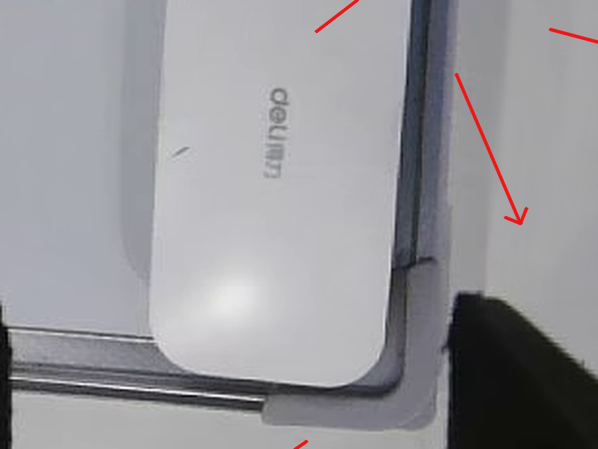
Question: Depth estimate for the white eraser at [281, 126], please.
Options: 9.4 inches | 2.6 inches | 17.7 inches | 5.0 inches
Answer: 9.4 inches

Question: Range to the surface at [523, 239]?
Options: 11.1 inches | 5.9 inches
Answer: 11.1 inches

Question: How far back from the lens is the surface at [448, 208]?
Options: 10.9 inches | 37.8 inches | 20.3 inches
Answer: 10.9 inches

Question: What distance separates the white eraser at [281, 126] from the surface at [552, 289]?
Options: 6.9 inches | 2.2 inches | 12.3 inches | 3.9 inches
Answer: 3.9 inches

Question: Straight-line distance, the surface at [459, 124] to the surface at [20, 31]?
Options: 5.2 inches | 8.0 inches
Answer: 5.2 inches

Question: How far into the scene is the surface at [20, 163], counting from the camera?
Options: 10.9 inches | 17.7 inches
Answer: 10.9 inches

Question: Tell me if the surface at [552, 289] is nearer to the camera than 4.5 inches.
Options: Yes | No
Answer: No

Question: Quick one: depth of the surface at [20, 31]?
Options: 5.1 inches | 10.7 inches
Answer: 10.7 inches

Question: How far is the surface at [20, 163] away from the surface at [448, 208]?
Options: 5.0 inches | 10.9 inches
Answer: 5.0 inches

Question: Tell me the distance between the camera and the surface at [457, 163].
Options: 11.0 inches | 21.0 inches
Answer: 11.0 inches

